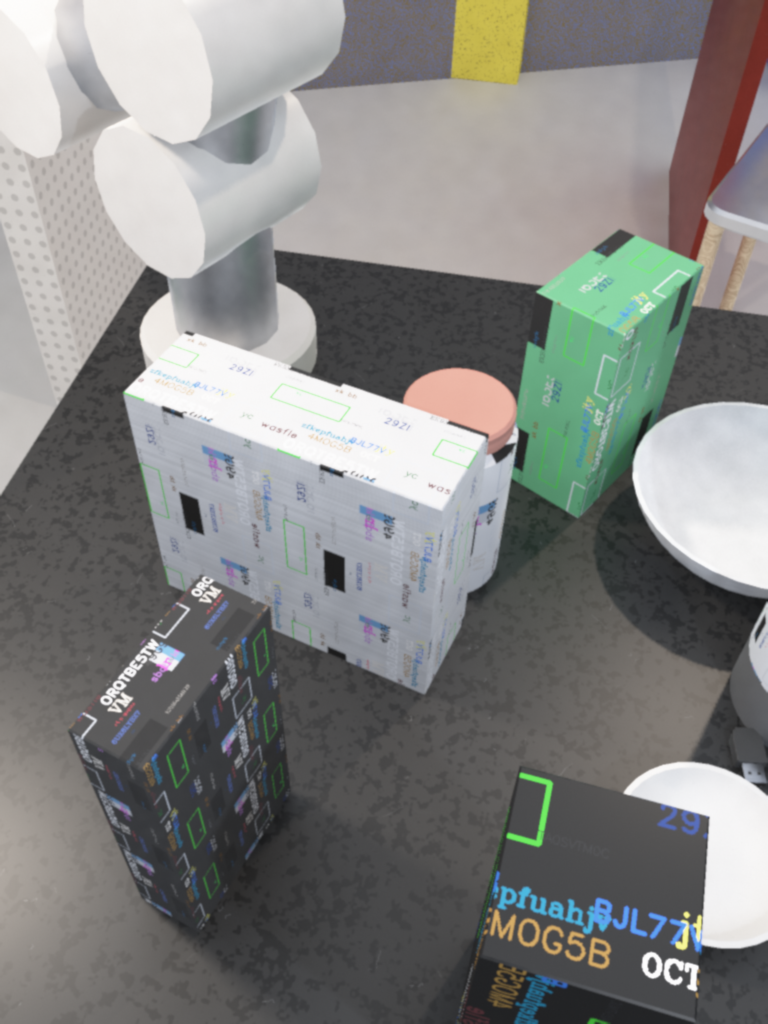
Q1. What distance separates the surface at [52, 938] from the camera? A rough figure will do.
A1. Approximately 49 centimetres

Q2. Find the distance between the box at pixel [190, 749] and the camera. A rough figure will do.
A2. Approximately 40 centimetres

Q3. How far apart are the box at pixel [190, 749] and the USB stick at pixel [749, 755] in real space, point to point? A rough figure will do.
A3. Approximately 33 centimetres

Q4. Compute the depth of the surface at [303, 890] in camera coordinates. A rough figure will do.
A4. Approximately 51 centimetres

